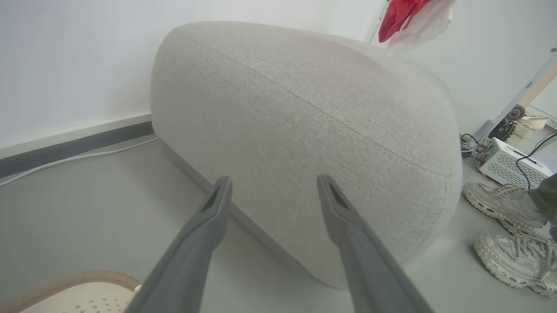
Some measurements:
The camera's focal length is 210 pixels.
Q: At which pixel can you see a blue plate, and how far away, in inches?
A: I can't spot any blue plate.
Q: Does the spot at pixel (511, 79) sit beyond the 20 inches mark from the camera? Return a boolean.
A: True
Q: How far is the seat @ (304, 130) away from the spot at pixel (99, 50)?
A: 19.4 inches
